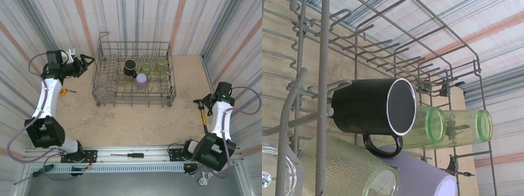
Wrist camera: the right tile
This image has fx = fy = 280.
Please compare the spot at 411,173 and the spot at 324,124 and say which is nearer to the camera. The spot at 324,124 is nearer the lens.
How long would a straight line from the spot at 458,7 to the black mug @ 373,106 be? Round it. Around 34 centimeters, point to point.
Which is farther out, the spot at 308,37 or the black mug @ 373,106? Farther: the spot at 308,37
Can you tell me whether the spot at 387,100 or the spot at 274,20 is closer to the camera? The spot at 387,100 is in front.
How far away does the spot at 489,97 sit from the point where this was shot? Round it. It's about 95 centimeters away.
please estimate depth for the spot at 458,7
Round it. Close to 58 centimeters.
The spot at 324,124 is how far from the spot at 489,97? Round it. I'd say 89 centimeters.
